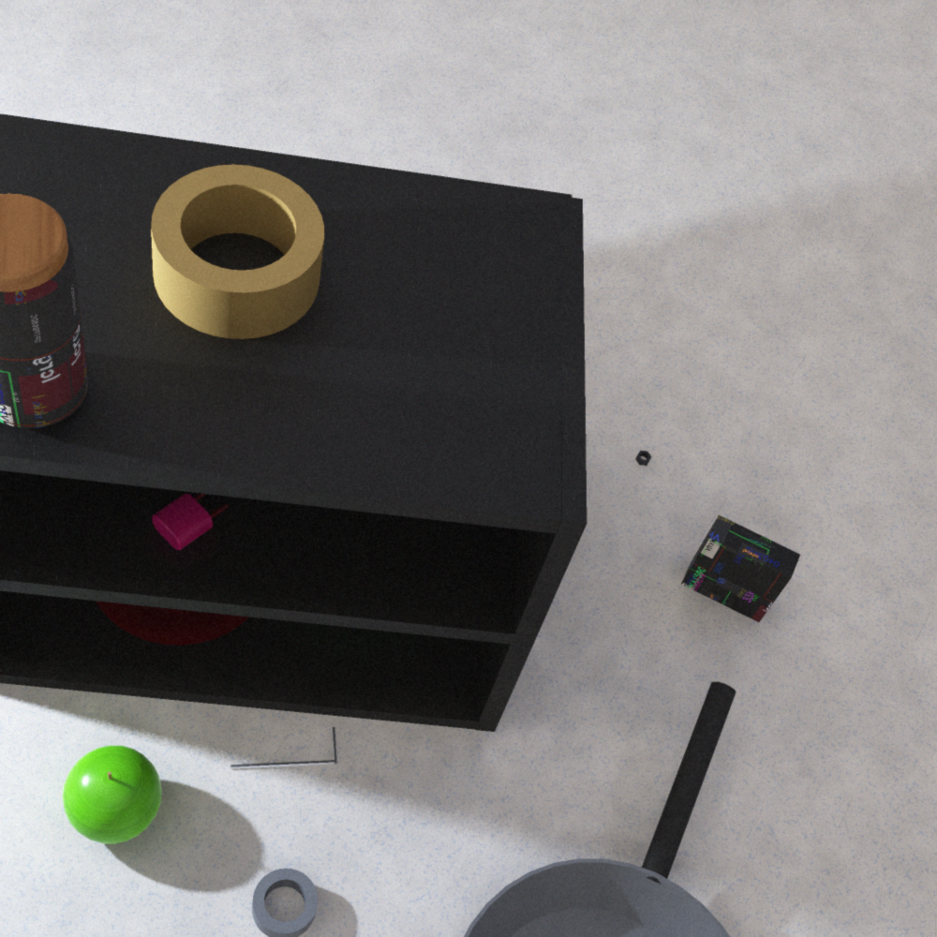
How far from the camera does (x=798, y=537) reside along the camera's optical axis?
134.7 centimetres

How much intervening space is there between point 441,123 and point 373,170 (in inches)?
22.09

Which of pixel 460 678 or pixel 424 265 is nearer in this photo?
pixel 424 265

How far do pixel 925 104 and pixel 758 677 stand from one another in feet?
2.795

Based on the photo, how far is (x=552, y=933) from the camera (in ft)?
3.603

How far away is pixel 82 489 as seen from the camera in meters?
1.047

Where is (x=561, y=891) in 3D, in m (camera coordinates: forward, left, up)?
(1.100, -0.073, -0.331)

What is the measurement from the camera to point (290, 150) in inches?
59.87

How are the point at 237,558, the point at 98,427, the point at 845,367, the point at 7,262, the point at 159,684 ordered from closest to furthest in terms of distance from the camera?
the point at 7,262
the point at 98,427
the point at 237,558
the point at 159,684
the point at 845,367

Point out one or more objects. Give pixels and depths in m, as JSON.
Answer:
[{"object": "box", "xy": [740, 569], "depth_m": 1.239}]

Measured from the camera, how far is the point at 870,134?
1.687 m

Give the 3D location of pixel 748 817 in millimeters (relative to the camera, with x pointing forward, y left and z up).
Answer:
(1182, -235, -293)

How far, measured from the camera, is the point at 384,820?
3.710 feet

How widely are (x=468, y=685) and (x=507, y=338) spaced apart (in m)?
0.347

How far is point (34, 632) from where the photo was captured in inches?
45.40

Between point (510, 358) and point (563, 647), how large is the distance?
14.33 inches

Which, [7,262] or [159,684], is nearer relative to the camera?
[7,262]

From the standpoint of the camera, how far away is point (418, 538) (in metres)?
1.069
